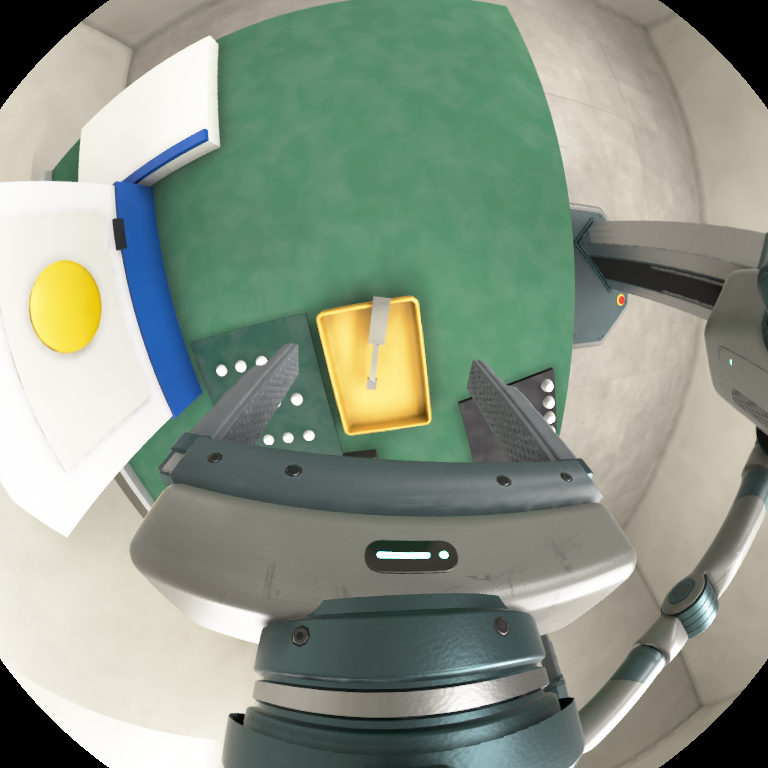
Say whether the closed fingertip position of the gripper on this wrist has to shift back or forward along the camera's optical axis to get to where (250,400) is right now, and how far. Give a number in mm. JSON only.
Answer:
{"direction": "back", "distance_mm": 87}

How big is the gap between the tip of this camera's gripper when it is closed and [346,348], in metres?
0.218

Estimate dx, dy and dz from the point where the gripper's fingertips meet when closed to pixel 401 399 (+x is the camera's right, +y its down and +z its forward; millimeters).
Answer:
(27, 38, 245)

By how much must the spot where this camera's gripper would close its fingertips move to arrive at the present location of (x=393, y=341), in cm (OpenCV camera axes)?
(1.3, -4.9, 20.4)

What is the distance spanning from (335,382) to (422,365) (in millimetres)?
130

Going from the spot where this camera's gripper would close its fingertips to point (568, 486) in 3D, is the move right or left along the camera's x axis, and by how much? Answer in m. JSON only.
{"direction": "right", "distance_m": 0.056}

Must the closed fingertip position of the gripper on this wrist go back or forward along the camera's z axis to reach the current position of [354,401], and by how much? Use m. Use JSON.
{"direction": "forward", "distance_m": 0.245}

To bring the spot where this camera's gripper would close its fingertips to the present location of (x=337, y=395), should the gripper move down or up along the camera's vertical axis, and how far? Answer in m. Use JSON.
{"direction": "down", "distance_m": 0.030}

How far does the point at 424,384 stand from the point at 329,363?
143 millimetres

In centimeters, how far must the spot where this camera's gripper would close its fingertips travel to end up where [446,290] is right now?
23.1

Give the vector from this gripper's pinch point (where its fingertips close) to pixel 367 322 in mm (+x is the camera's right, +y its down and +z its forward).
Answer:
(-25, -75, 191)

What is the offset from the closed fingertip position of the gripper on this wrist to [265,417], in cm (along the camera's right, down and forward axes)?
(-6.4, 3.1, -6.6)

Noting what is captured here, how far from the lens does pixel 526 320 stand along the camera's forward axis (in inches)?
15.83

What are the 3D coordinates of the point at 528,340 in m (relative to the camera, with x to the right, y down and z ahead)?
(0.233, -0.070, 0.416)

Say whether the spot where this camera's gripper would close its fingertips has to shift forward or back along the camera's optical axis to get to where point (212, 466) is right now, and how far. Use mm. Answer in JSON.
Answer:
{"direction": "back", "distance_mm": 142}

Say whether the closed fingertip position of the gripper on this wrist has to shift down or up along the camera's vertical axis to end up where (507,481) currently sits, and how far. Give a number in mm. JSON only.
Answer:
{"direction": "down", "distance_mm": 41}

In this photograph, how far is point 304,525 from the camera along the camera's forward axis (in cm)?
5.4

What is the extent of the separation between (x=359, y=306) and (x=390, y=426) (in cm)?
19.4

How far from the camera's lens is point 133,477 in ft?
1.768

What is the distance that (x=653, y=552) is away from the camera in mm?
1466
